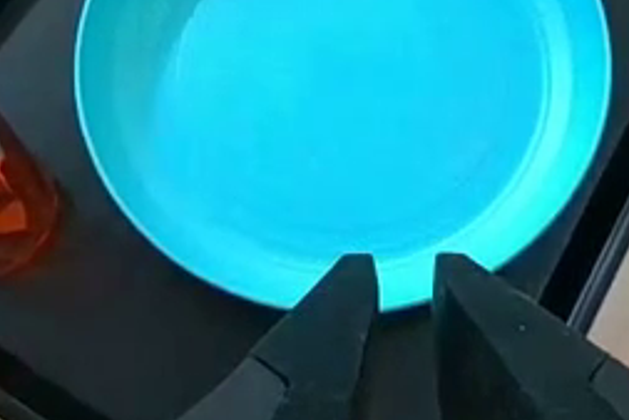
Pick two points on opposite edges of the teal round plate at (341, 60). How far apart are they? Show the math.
Physical size ≈ 25.2 cm
Opposite edges: (75, 60), (610, 72)
Size in the image = √((610 - 75)² + (72 - 60)²) = 535 px
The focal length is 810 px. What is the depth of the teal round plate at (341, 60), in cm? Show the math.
Depth = focal length · physical size / size in the image = 810 · 25.2 / 535 = 38.2 cm
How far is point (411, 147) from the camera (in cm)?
39.6
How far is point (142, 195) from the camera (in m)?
0.373
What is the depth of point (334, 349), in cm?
7.6
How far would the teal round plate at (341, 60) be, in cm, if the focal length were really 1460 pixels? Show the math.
Depth = focal length · physical size / size in the image = 1460 · 25.2 / 535 = 68.8 cm
